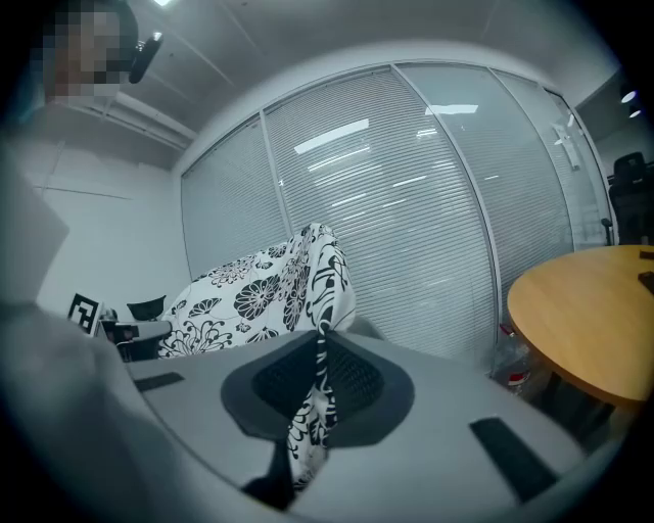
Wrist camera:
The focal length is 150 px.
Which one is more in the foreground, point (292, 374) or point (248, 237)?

point (292, 374)

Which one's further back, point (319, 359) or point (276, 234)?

point (276, 234)

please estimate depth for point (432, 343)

around 32.9 cm

